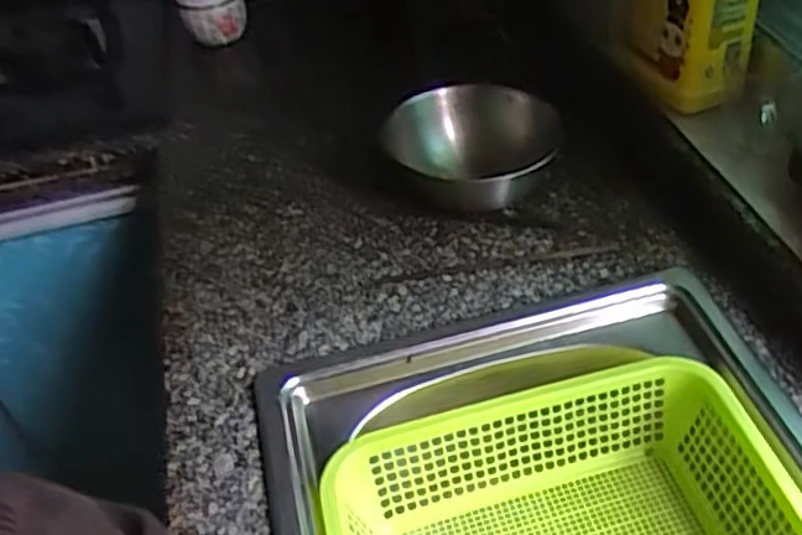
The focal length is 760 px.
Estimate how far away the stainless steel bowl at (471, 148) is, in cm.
79.8
